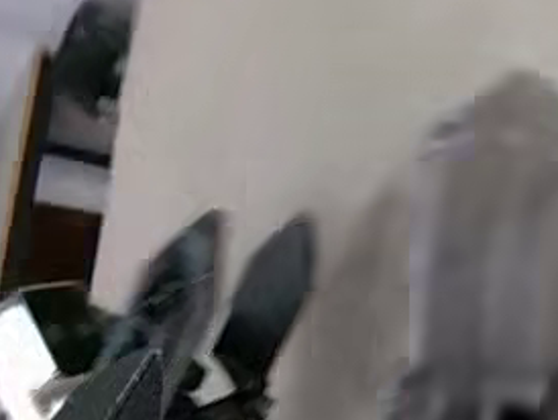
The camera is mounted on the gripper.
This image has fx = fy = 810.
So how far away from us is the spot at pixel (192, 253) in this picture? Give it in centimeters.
Maybe 24 centimeters.
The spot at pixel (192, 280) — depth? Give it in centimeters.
Somewhere near 24 centimeters.
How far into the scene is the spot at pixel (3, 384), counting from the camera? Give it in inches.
12 inches.
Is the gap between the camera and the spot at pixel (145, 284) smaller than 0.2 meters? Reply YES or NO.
NO
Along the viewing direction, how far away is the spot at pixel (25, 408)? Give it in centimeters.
About 29 centimeters from the camera.
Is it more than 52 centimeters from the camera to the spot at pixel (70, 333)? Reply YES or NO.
NO
